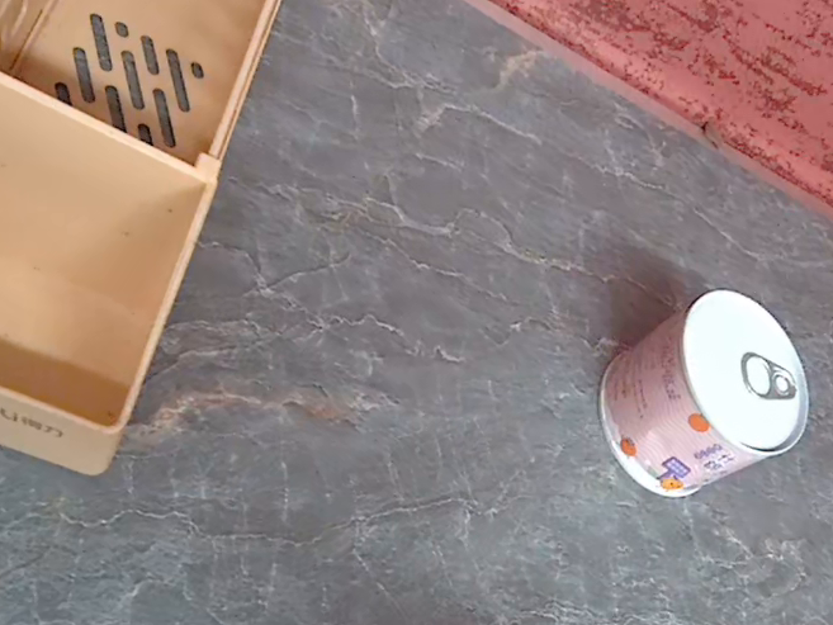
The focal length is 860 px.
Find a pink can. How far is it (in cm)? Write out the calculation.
Position in the image: (703, 401)
Edge pixels: (606, 435), (795, 350)
Size in pixels = √((795 - 606)² + (435 - 350)²) = 207 px
Actual size ≈ 9.6 cm
Distance = focal length × actual size / size in pixels = 860 × 9.6 / 207 = 39.9 cm
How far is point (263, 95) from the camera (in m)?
0.386
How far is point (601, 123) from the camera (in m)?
0.493
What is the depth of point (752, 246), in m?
0.522
